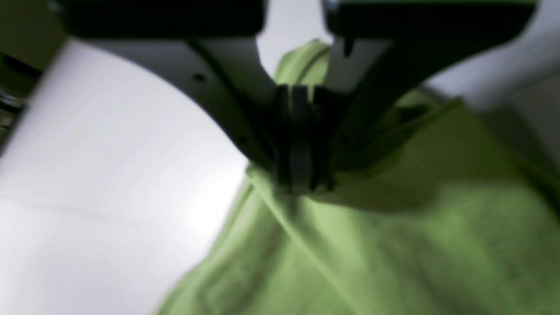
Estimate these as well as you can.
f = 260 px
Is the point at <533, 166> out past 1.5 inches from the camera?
Yes.
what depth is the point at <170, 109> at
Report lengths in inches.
9.6 inches.
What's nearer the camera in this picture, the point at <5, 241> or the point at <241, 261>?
The point at <241, 261> is nearer.
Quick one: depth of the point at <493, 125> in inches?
About 3.6 inches from the camera.
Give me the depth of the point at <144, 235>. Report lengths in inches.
Looks like 7.7 inches.
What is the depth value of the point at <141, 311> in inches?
I'd estimate 6.6 inches.
